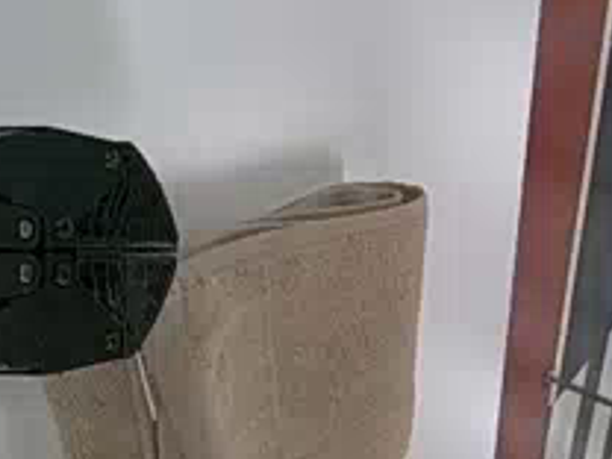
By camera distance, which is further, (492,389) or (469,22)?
(492,389)

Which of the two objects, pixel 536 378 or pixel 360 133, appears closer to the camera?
pixel 360 133

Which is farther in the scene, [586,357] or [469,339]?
[586,357]

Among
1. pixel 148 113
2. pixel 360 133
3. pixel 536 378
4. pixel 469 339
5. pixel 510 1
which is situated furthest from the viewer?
pixel 536 378

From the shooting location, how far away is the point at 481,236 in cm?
52.9

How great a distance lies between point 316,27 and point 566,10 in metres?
2.430

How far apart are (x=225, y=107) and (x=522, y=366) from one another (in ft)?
10.409

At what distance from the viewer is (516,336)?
9.753 feet

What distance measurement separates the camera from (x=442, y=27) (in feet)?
1.339

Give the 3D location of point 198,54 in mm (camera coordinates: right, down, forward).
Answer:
(-45, -76, 287)

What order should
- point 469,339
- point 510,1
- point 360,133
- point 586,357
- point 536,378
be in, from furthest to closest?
point 586,357
point 536,378
point 469,339
point 510,1
point 360,133

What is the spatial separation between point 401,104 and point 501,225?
0.201 meters

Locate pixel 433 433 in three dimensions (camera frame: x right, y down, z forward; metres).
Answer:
(0.119, 0.189, 0.573)

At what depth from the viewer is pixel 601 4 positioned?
2.645 m

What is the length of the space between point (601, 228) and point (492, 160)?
11.081 ft

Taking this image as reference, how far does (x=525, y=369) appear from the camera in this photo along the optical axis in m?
3.205

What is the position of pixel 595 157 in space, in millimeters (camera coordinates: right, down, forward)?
(1483, -371, 3111)

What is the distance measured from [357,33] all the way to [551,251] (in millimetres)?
2916

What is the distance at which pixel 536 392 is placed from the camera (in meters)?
3.479

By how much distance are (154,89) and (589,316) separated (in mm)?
4053

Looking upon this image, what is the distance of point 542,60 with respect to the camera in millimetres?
2365

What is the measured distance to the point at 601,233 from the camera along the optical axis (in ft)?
11.556

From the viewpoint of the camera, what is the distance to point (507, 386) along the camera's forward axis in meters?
3.074
